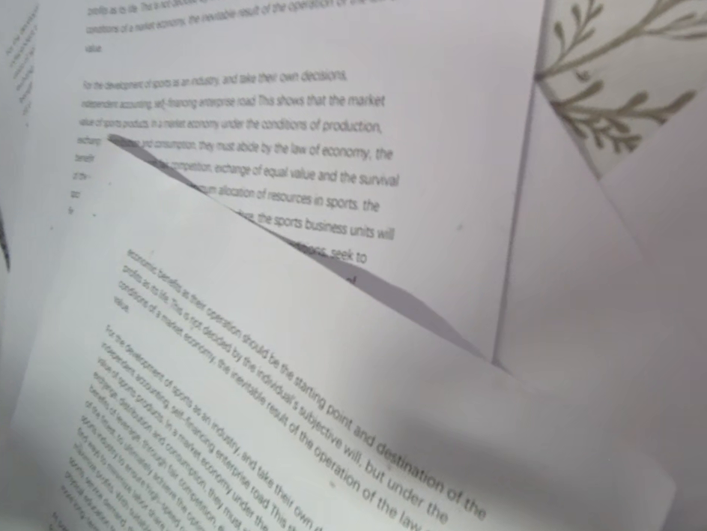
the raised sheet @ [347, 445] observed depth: 5.1 inches
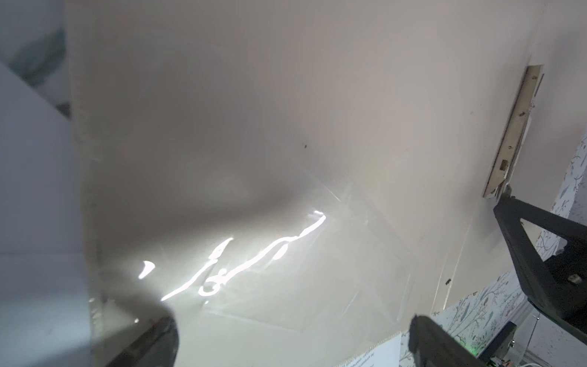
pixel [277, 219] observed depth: 4.0 inches
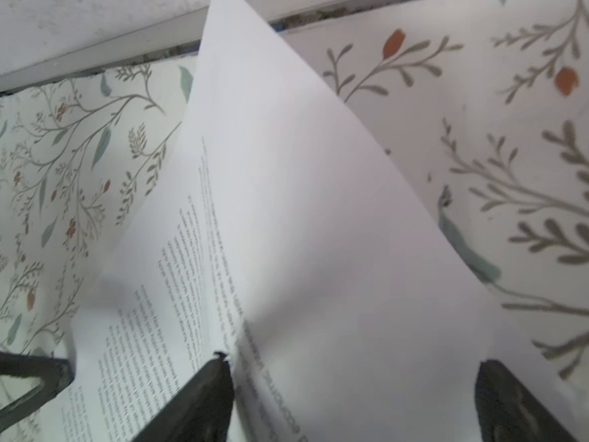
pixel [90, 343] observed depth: 9.7 inches
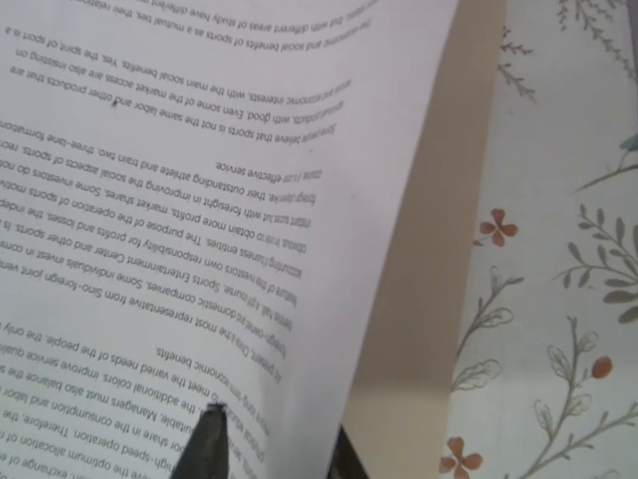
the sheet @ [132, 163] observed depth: 5.4 inches
